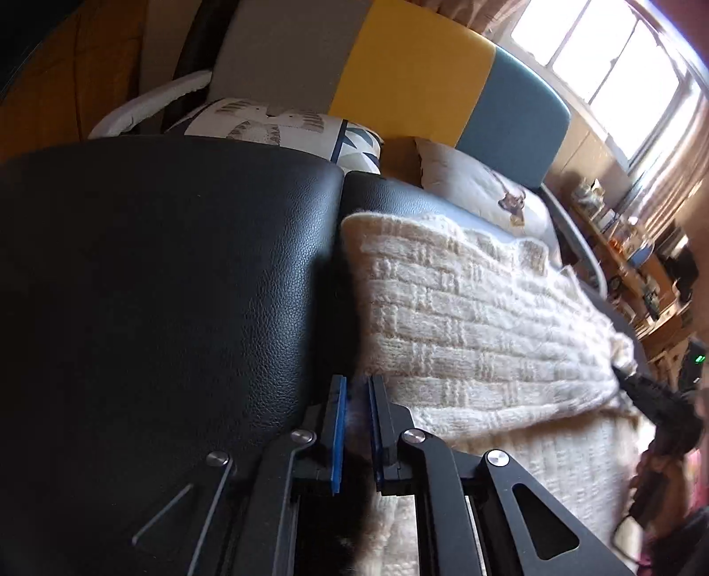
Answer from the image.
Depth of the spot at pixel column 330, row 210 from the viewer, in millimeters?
I'd estimate 219mm.
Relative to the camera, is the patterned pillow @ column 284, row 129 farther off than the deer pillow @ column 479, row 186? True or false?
False
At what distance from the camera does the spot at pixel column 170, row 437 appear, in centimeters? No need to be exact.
Depth: 10cm.
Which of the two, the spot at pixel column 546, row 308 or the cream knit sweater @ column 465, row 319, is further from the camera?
Looks like the spot at pixel column 546, row 308.
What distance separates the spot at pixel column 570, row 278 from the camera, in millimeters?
Its depth is about 257mm.
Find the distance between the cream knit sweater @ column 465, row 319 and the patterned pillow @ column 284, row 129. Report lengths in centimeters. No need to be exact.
Estimated: 51cm.
